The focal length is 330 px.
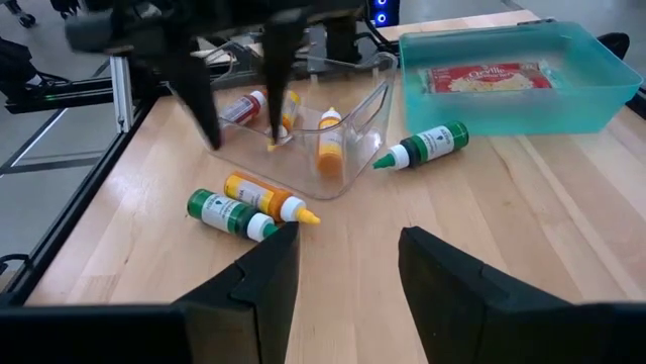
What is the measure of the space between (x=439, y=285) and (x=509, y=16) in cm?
78.7

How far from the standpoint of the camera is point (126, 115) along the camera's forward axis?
53.7cm

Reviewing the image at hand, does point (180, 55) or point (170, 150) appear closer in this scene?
point (180, 55)

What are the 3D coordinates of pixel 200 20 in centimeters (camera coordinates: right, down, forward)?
(-7.6, -10.0, 20.4)

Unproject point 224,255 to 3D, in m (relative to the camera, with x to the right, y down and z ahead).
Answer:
(-0.101, 0.077, 0.339)

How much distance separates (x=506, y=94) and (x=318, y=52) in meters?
0.34

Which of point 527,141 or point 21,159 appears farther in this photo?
point 21,159

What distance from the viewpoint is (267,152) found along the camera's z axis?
44.0cm

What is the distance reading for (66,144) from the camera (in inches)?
82.80

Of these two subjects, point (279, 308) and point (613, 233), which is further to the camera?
point (613, 233)

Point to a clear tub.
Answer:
(323,137)

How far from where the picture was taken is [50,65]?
2.90 meters

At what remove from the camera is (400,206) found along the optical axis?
0.36 metres

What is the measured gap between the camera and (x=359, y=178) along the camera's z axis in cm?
39.4

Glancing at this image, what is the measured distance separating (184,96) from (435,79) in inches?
16.49

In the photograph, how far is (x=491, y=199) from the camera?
34.9cm

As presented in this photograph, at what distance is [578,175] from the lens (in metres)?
0.36

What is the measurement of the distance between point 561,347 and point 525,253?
0.30 metres
